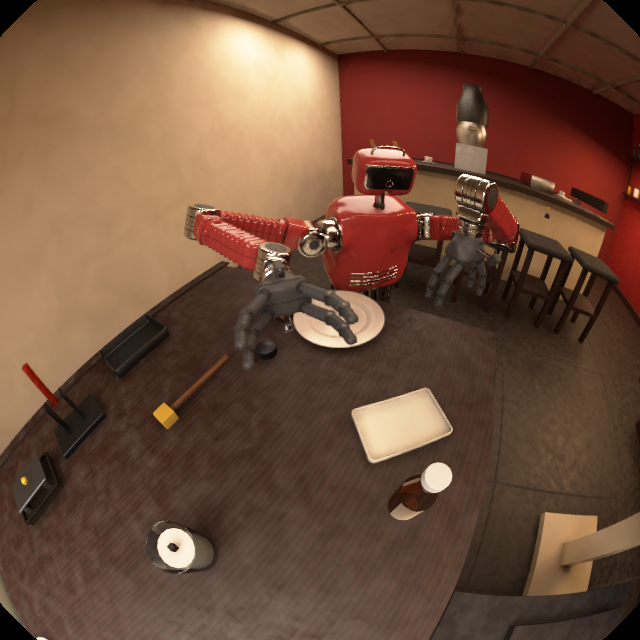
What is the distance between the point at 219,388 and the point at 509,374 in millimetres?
1738

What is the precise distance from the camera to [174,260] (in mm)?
2015

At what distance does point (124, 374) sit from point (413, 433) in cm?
76.1

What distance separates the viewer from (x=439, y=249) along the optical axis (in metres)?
1.849

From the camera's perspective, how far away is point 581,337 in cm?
147.1

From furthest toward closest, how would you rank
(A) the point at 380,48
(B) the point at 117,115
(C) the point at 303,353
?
(A) the point at 380,48, (B) the point at 117,115, (C) the point at 303,353

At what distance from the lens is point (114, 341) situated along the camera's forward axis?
662 mm

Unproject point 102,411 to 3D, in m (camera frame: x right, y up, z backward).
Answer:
(-0.559, -0.235, -0.466)

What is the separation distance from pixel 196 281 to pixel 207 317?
0.913 ft

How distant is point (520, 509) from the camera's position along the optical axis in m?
0.726

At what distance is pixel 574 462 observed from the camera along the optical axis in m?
0.794

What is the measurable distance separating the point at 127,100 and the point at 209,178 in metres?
1.131

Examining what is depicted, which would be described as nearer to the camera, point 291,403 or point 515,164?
point 291,403

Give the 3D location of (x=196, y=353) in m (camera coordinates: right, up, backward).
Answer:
(-0.342, -0.093, -0.653)

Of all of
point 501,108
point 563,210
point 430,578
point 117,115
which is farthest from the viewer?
point 501,108

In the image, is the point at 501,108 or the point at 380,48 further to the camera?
the point at 380,48

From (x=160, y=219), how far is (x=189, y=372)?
180.9 centimetres

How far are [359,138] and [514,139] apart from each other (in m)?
2.714

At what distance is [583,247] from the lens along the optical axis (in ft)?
5.219

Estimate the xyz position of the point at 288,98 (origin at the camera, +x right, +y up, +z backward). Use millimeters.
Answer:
(-409, 2878, -2459)

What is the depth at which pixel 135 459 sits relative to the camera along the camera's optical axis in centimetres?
39.7

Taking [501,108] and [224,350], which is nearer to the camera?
[224,350]

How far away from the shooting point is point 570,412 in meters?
1.047
